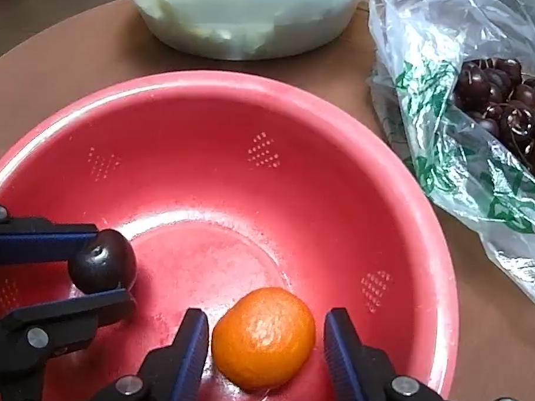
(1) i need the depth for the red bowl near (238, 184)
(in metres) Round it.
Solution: about 0.17 m
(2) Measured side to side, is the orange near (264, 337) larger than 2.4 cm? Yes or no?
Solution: yes
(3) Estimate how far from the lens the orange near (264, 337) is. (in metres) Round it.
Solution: about 0.12 m
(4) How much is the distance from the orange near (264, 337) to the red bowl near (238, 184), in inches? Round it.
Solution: about 3 in
